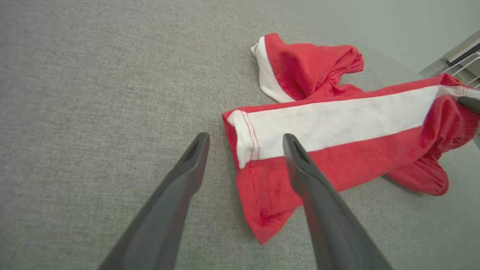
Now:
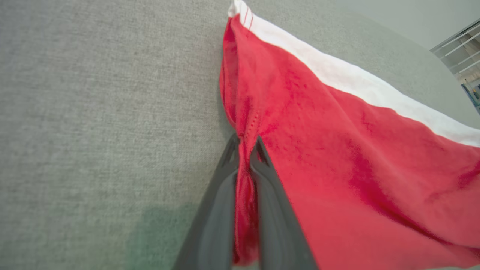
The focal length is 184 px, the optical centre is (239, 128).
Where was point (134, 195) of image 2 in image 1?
[165, 95]
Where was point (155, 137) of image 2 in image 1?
[180, 69]
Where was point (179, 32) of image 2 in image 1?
[197, 19]
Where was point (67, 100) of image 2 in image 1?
[129, 42]
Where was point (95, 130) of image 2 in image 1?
[144, 59]
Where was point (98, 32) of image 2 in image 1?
[148, 12]
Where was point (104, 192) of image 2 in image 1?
[148, 89]
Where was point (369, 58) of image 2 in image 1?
hidden
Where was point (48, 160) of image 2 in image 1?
[116, 68]
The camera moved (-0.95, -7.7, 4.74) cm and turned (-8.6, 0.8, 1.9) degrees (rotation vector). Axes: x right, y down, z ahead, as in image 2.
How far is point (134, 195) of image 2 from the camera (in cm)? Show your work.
In image 1: (165, 95)
Lens distortion: small
Without the rotation = (165, 95) rotated by (8.6, -0.8, -1.9) degrees = (157, 68)
Shift in y = 68 - 195 = -127 px
Pixels from centre = 68 - 128 = -60 px
Depth = (focal length * move down - pixels from centre * move ahead) / shift = (184 * (-7.7) - (-60) * 4.74) / (-127) = (-1416.8 - (-284.4)) / (-127) = -1132.4 / (-127) = 8.9 cm
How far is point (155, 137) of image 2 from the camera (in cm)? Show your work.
In image 1: (180, 69)
Lens distortion: small
Without the rotation = (180, 69) rotated by (8.6, -0.8, -1.9) degrees = (171, 39)
Shift in y = 39 - 137 = -98 px
Pixels from centre = 39 - 128 = -89 px
Depth = (focal length * move down - pixels from centre * move ahead) / shift = (184 * (-7.7) - (-89) * 4.74) / (-98) = (-1416.8 - (-421.86)) / (-98) = -994.94 / (-98) = 10.2 cm
